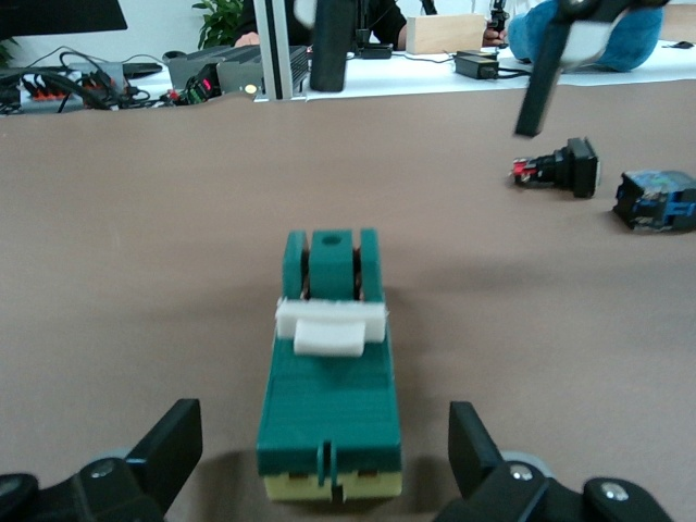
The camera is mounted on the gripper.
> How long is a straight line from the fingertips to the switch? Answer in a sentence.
The gap between the jaw tips and the switch is about 3.9 cm.
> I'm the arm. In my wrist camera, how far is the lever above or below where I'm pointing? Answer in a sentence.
The TCP, moving up or down in the tool frame to center on the lever, needs to go 4.4 cm up.
